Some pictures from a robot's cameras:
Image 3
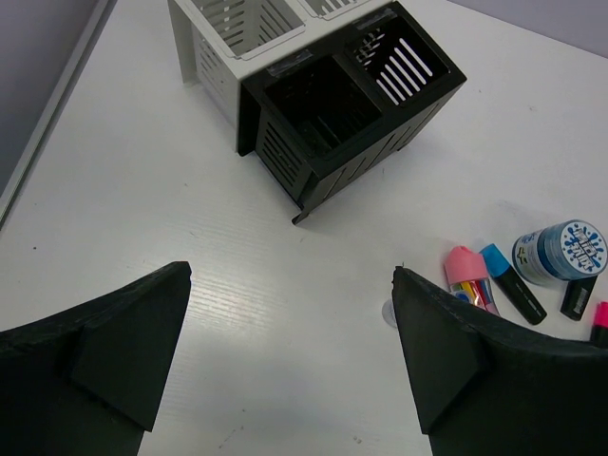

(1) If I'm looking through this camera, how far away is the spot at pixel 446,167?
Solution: approximately 0.476 meters
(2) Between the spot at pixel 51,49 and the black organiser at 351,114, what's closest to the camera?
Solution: the black organiser at 351,114
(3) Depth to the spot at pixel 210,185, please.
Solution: approximately 0.411 meters
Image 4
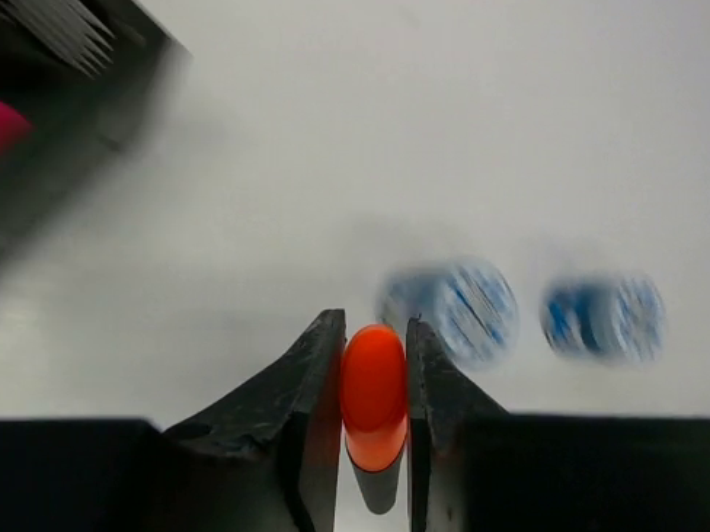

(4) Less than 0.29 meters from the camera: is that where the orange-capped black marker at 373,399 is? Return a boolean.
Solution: true
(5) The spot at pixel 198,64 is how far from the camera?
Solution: approximately 0.358 meters
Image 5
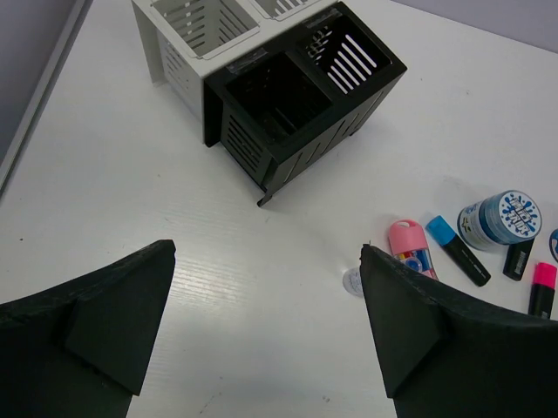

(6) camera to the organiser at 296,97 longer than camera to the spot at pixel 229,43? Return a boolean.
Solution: true
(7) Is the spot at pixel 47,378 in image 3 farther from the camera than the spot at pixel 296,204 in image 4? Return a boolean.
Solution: false
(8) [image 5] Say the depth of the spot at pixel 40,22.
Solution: approximately 0.433 meters
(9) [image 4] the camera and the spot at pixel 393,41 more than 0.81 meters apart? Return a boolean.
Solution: false
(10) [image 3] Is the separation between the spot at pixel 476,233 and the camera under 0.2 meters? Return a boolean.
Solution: false
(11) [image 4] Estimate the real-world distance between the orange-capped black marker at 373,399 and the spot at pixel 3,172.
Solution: approximately 0.148 meters
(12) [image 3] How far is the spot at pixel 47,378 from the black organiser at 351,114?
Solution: approximately 0.337 meters
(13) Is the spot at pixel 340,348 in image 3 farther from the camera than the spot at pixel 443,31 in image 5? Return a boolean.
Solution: false
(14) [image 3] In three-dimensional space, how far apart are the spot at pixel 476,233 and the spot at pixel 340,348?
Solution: approximately 0.222 meters
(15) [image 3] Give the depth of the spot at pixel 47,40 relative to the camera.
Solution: approximately 0.414 meters
